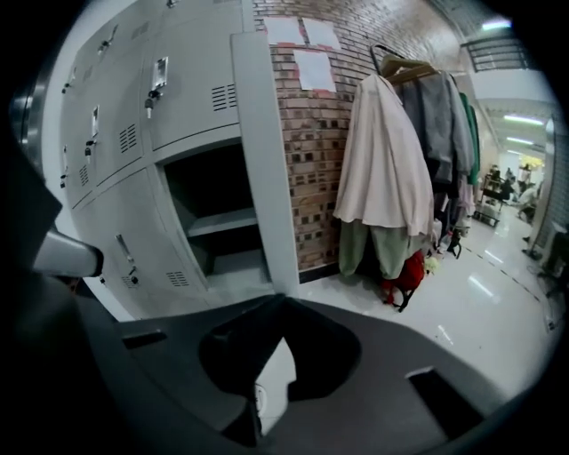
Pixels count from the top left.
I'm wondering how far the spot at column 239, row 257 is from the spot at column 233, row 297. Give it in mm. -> 191 millimetres.
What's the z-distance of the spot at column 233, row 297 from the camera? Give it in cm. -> 42.0 centimetres.
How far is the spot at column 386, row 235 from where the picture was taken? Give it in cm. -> 48.1 centimetres.
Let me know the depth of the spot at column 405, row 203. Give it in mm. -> 392 millimetres.
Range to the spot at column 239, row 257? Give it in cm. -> 57.5 centimetres.
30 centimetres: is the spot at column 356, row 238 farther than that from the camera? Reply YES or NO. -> YES.
